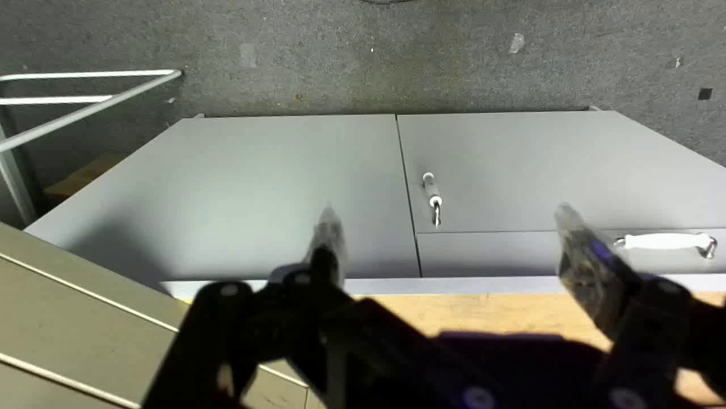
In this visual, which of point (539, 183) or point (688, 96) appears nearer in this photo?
point (539, 183)

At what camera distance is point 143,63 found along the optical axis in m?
1.308

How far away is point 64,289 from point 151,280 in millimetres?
112

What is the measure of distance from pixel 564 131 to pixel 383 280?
0.731m

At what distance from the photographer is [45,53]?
1.289 m

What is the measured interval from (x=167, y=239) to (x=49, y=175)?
4.109 feet

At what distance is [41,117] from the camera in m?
1.343

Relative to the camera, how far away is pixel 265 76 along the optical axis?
1.327 metres

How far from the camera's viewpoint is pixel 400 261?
56.5cm

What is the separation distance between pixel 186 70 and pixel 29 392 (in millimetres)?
1179

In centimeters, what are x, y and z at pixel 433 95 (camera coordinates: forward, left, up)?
(134.4, -21.4, 35.1)

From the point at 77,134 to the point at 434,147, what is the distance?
48.99 inches

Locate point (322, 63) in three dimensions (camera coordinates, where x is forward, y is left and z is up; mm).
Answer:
(1308, 141, 442)

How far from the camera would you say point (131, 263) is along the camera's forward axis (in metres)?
0.554

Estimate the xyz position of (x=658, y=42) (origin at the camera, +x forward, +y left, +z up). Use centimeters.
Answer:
(125.6, -87.7, 48.9)

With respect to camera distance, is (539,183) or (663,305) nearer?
(663,305)

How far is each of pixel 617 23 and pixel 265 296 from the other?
4.836 ft

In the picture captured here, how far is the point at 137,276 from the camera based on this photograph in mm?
529

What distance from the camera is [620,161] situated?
0.848 meters

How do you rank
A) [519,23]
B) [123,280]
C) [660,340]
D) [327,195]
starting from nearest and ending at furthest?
[660,340] < [123,280] < [327,195] < [519,23]

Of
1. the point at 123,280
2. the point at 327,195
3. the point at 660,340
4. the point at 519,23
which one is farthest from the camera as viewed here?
the point at 519,23

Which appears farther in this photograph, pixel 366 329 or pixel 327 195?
pixel 327 195

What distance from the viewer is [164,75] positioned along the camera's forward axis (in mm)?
1297
